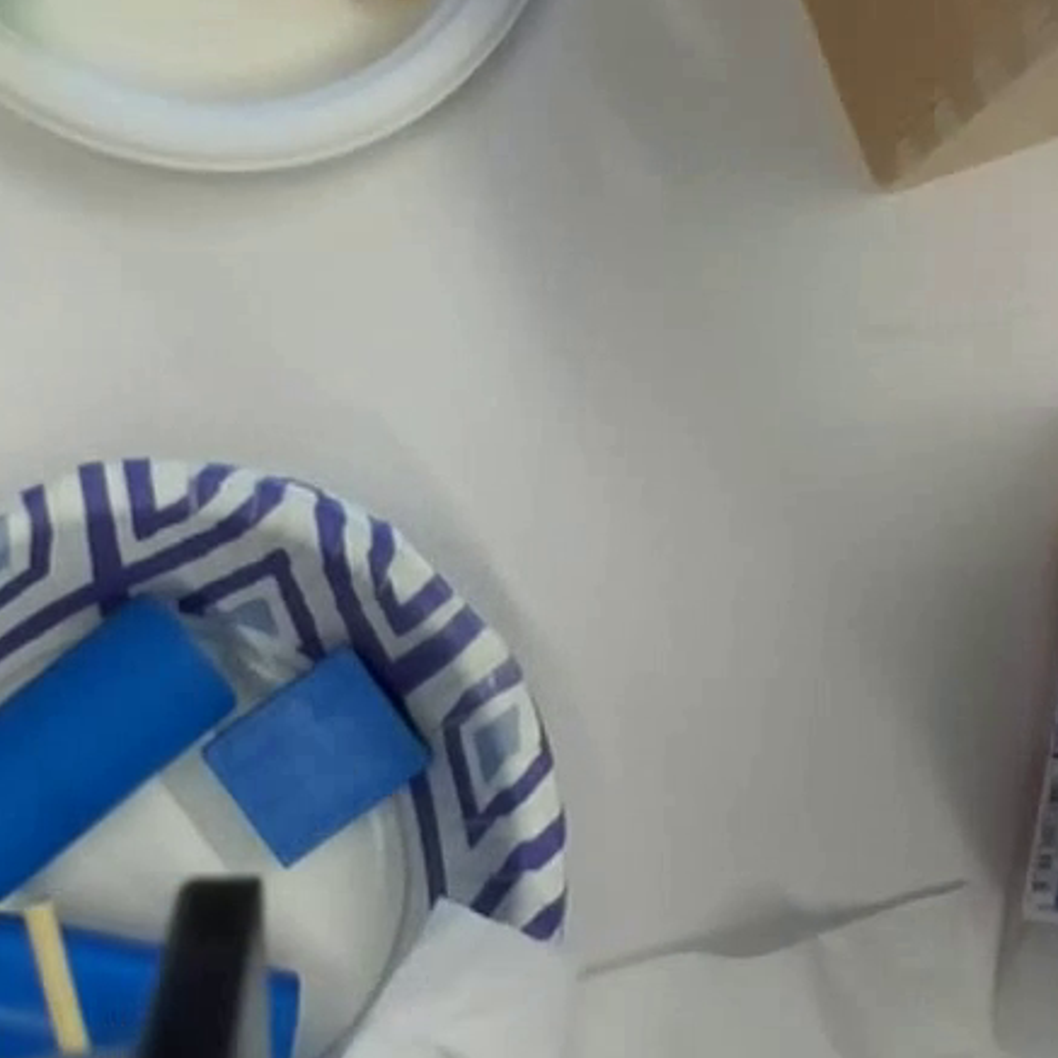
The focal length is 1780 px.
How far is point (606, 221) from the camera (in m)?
0.391
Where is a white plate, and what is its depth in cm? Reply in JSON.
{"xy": [214, 54], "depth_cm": 38.0}
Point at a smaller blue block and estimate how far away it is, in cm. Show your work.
Location: (311, 756)
Opposite edges: (242, 807), (393, 702)
Size in the image = sqrt((393 - 242)**2 + (807 - 702)**2) = 184 px
Real size ~ 3.7 cm
Depth = focal length * real size / size in the image = 1780 * 3.7 / 184 = 35.8 cm
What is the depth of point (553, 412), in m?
0.386
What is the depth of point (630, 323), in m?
0.391
